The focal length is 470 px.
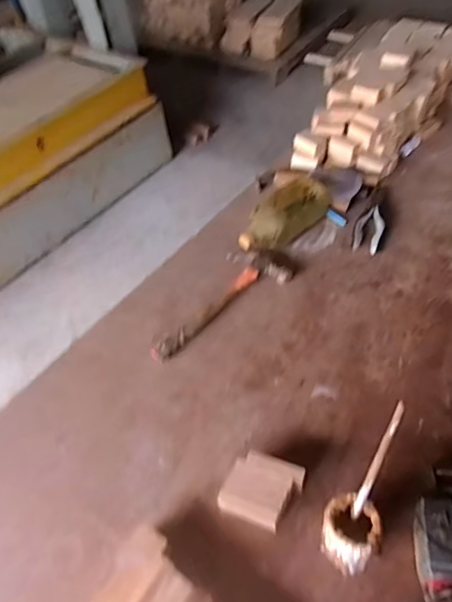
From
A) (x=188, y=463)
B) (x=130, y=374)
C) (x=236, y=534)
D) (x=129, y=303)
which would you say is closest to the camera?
(x=236, y=534)

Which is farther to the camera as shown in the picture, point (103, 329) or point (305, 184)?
point (305, 184)

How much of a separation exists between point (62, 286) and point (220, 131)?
119.8 cm

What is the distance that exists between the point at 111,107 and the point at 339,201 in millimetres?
1398

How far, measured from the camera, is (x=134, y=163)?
7.207 ft

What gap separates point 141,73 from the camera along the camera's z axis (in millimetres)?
2044

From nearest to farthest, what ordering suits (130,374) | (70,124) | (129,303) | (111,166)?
(130,374) → (129,303) → (70,124) → (111,166)

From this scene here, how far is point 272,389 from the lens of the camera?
770 mm

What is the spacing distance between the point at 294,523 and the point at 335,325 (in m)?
0.341

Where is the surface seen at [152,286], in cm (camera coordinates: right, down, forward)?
(-14.6, -3.0, 93.4)

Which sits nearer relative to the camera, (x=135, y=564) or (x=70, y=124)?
(x=135, y=564)

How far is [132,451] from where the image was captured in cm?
72.4

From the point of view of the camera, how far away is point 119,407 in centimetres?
77.3

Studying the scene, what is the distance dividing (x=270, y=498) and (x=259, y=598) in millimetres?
116

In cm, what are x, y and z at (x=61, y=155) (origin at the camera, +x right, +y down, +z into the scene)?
(-67.3, -59.9, 193.0)

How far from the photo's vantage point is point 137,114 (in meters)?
2.113

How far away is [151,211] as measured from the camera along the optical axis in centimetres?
216.0

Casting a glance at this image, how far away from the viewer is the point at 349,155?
41.66 inches

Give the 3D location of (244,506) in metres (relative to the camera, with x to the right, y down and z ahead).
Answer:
(0.024, 0.272, 0.623)

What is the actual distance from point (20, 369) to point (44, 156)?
841 mm

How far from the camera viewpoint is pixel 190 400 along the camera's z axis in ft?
2.533

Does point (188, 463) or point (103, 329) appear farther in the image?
point (103, 329)

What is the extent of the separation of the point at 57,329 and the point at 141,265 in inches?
16.99
